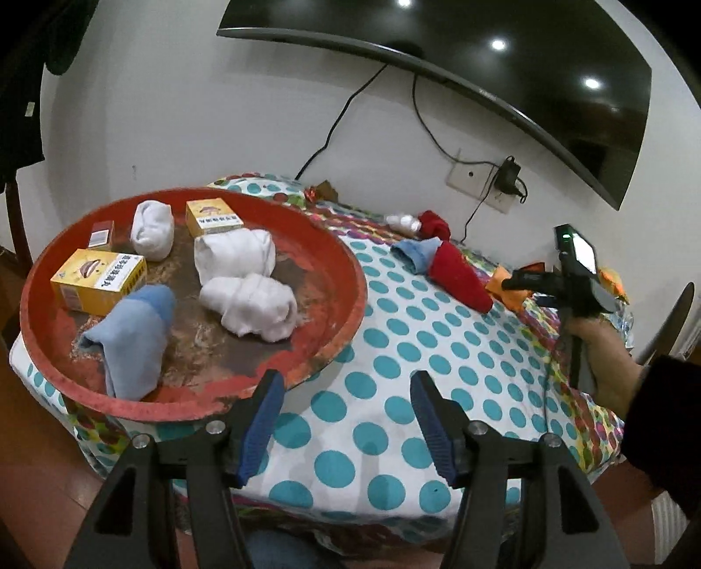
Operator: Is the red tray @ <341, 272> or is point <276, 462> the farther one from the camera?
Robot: the red tray @ <341, 272>
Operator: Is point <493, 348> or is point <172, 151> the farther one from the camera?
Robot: point <172, 151>
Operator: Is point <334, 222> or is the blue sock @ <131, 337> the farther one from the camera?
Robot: point <334, 222>
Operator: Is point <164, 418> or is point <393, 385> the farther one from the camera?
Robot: point <393, 385>
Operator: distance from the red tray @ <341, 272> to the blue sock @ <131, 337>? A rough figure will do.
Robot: 20 cm
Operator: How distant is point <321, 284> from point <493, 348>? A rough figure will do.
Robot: 22 cm
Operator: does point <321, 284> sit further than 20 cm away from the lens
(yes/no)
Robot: yes
